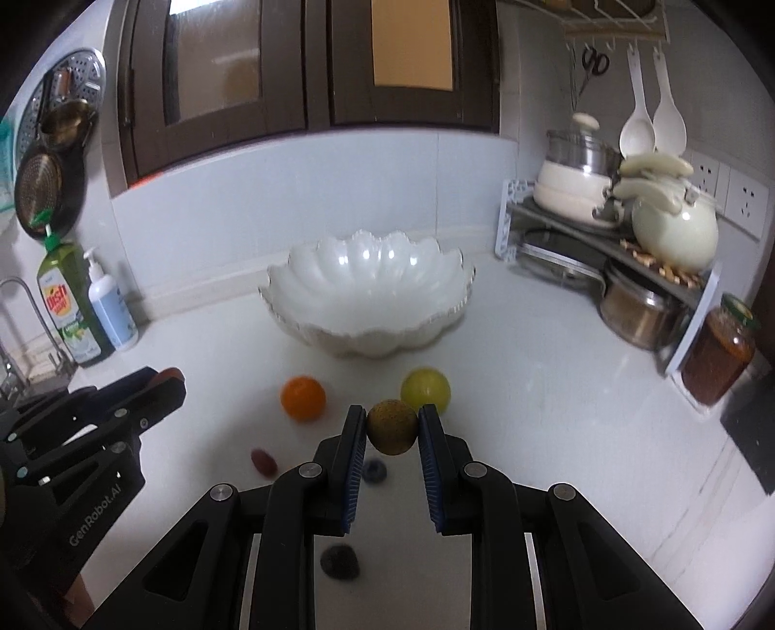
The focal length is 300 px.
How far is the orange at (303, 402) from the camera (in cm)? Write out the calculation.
Actual size ≈ 4.6 cm
Endpoints: (303, 375), (303, 423)
Apparent size = 423 - 375 = 48 px
Distance = focal length * actual size / apparent size = 300 * 4.6 / 48 = 28.8 cm
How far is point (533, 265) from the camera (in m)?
0.559
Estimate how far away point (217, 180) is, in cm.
37.1
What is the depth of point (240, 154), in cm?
36.1
